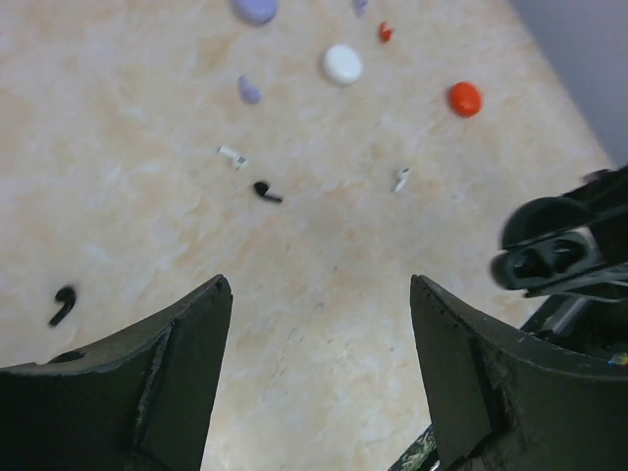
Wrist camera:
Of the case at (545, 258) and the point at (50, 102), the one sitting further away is the point at (50, 102).
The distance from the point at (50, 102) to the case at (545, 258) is 0.39 m.
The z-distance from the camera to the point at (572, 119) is 0.63 m.
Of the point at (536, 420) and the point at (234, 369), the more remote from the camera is the point at (234, 369).
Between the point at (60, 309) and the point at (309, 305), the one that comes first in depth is the point at (60, 309).
